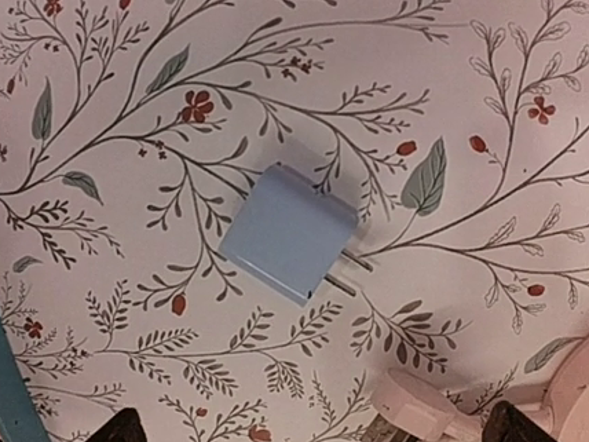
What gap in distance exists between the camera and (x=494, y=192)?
18.8 centimetres

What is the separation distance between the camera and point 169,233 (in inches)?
8.54

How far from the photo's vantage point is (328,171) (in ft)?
0.655

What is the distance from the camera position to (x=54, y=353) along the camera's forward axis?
0.243m

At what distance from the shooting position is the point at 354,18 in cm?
18.7

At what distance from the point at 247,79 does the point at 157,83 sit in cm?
4.4

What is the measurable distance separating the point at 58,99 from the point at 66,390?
0.544 ft

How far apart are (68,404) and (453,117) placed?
263 millimetres

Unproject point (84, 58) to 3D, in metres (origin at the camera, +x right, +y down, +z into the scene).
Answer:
(-0.107, -0.080, 0.212)

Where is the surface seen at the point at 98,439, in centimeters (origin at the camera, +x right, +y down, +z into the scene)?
(-3.8, 4.3, 8.0)

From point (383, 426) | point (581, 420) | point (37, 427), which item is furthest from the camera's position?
point (37, 427)

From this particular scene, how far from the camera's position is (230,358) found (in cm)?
22.2

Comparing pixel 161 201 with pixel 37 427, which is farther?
pixel 37 427

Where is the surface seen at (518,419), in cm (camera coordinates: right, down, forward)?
(4.4, 4.0, 8.1)

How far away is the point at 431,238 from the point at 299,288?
6.1cm

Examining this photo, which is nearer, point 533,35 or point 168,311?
point 533,35

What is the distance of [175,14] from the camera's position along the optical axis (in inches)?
7.88

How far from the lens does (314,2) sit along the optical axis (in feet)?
0.619

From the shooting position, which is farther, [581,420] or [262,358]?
[262,358]

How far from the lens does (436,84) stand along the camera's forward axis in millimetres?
186

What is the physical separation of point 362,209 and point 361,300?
0.041 meters

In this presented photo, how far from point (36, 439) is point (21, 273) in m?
0.108

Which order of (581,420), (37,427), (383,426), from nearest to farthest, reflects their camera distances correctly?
1. (581,420)
2. (383,426)
3. (37,427)
